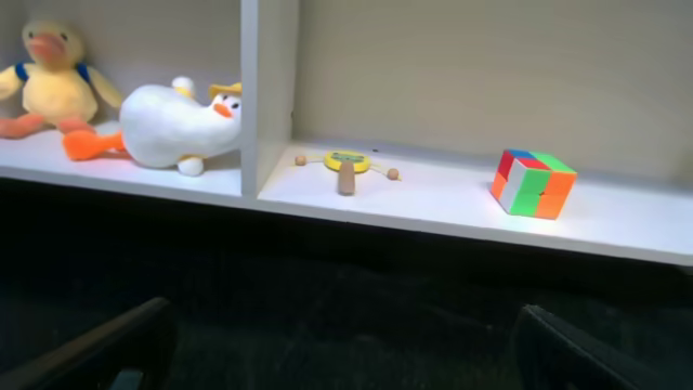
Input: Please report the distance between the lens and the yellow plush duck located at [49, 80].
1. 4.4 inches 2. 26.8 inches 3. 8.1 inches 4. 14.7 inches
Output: 4. 14.7 inches
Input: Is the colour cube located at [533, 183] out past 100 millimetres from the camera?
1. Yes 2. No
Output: 1. Yes
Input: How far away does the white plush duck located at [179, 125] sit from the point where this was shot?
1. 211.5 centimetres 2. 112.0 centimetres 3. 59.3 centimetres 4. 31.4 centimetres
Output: 4. 31.4 centimetres
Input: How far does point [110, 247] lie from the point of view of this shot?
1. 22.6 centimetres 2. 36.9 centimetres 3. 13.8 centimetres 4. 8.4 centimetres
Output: 2. 36.9 centimetres
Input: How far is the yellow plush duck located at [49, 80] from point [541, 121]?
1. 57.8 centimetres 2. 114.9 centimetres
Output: 1. 57.8 centimetres
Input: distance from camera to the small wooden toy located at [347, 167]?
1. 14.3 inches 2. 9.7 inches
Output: 1. 14.3 inches
